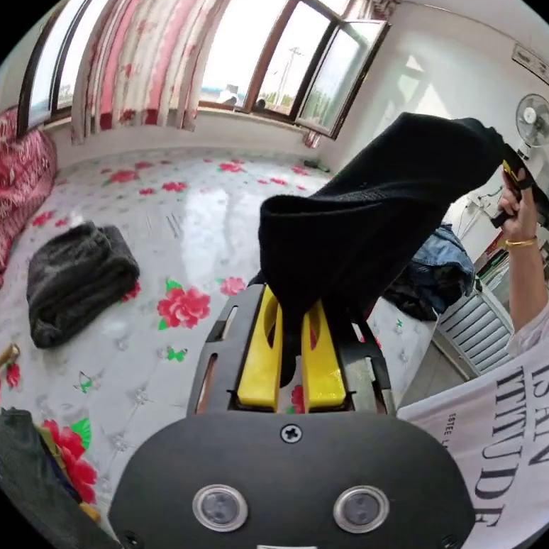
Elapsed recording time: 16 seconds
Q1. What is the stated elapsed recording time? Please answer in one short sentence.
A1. The elapsed recording time is 16 seconds.

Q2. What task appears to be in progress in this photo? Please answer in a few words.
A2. Handling and folding clothes

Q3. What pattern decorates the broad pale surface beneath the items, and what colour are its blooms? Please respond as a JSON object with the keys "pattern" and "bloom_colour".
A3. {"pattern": "floral", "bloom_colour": "red"}

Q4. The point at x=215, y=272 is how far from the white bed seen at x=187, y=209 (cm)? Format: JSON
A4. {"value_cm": 66}

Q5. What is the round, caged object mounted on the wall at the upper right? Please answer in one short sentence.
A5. It is an electric fan.

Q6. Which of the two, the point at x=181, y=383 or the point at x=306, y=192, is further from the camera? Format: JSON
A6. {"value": "point at x=306, y=192"}

